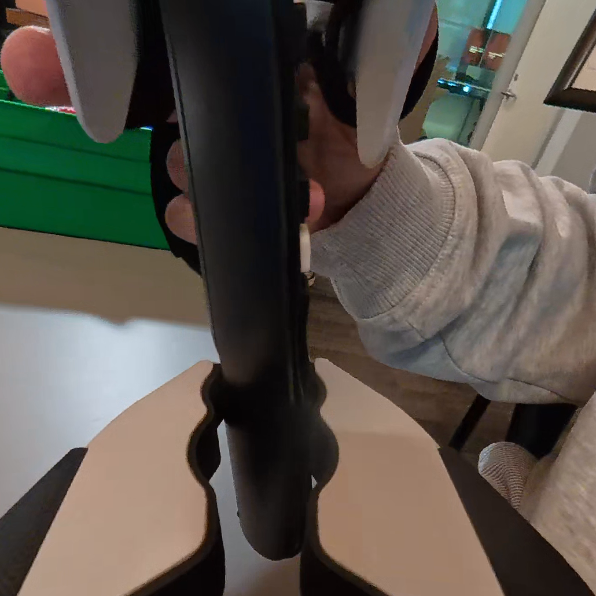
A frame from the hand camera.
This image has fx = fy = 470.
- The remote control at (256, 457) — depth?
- 11.1 cm
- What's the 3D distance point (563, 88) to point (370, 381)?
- 104.9 cm
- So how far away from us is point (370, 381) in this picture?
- 162.1 cm
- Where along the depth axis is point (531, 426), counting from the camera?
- 42.7 cm
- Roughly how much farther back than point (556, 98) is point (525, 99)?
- 273.1 cm
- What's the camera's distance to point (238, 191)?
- 8.8 cm
